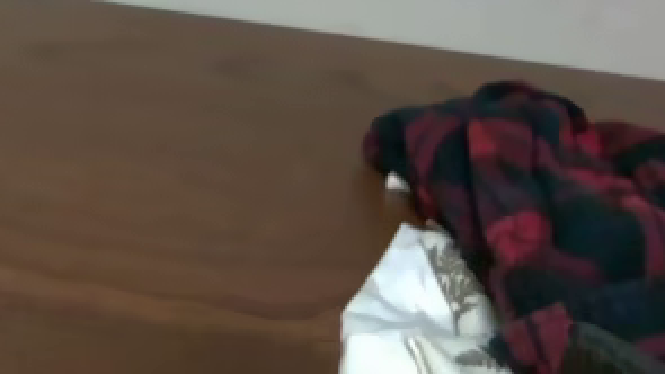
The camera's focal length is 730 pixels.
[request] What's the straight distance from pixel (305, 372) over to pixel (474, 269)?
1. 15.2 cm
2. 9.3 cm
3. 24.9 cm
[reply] 2. 9.3 cm
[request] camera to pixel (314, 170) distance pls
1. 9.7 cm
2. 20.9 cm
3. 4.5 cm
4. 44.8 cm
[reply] 4. 44.8 cm
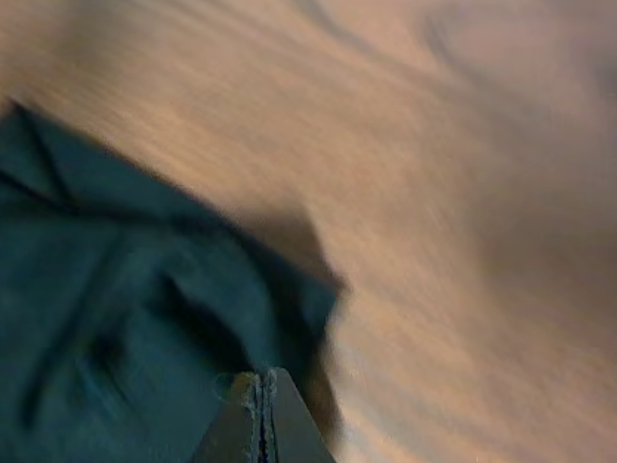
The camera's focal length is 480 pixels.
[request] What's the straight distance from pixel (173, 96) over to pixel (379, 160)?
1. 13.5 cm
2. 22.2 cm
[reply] 1. 13.5 cm
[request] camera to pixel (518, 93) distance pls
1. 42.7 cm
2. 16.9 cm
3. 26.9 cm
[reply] 3. 26.9 cm
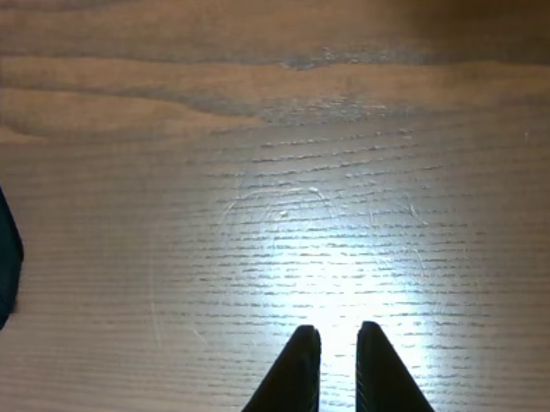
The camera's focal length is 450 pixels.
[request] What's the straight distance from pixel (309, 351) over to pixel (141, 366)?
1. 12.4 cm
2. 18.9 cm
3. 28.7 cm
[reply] 2. 18.9 cm
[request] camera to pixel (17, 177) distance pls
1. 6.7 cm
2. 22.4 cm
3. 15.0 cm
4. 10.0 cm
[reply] 2. 22.4 cm
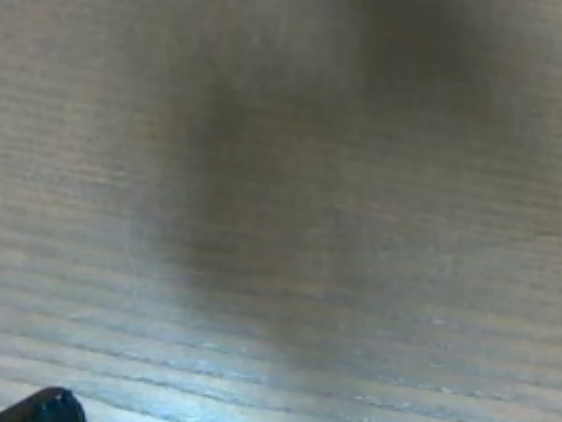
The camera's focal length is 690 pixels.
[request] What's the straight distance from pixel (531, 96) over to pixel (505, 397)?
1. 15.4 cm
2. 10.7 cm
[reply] 2. 10.7 cm
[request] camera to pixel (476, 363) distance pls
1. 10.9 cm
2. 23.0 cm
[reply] 2. 23.0 cm
